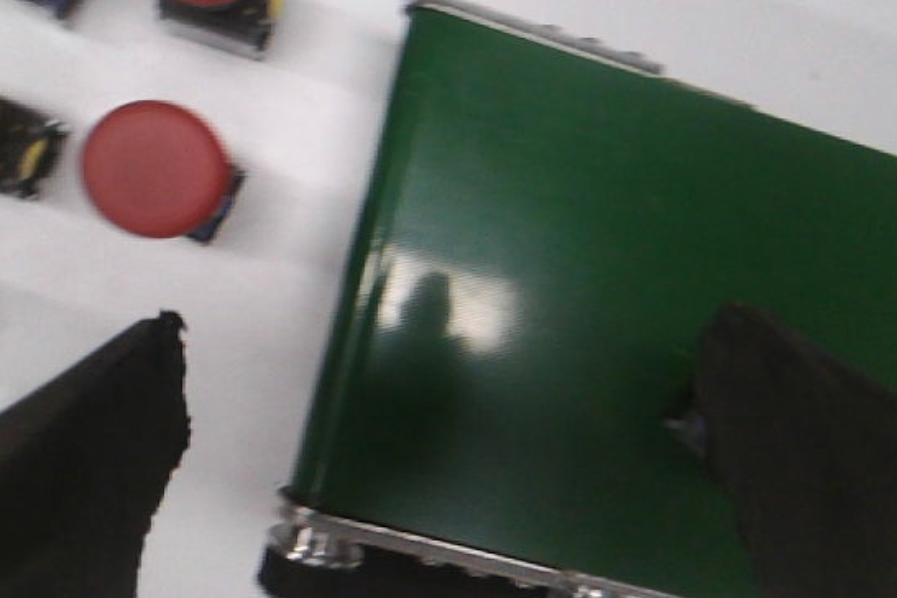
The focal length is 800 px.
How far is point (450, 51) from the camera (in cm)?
24.0
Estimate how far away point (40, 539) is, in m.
0.07
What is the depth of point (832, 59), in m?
0.34
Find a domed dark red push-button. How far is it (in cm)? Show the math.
Location: (161, 178)
Edge pixels: (130, 230), (189, 111)
Size in pixels = sqrt((189 - 130)^2 + (230 - 111)^2) = 133 px
Physical size ≈ 3.6 cm
Depth = focal length * physical size / size in pixels = 800 * 3.6 / 133 = 21.7 cm
